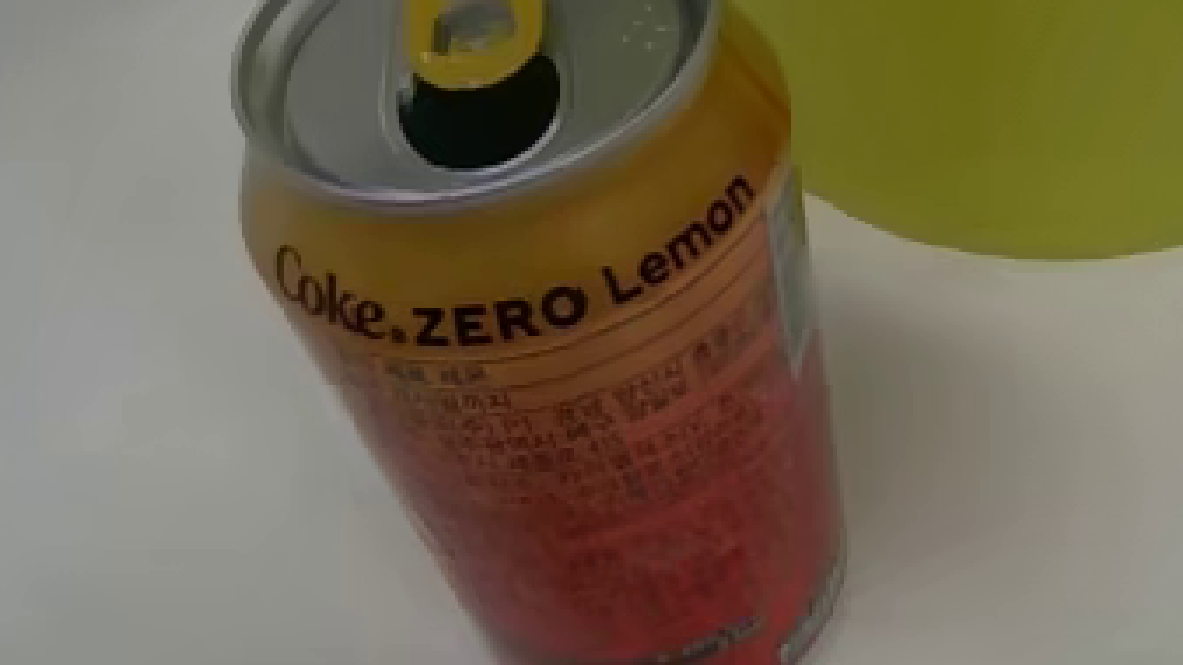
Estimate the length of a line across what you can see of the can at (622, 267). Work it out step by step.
True size: about 5.9 cm
Endpoints: (361, 430), (789, 165)
Size in the image = sqrt((789 - 361)^2 + (430 - 165)^2) = 503 px
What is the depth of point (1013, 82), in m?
0.244
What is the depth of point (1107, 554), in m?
0.237
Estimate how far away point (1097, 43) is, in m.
0.233
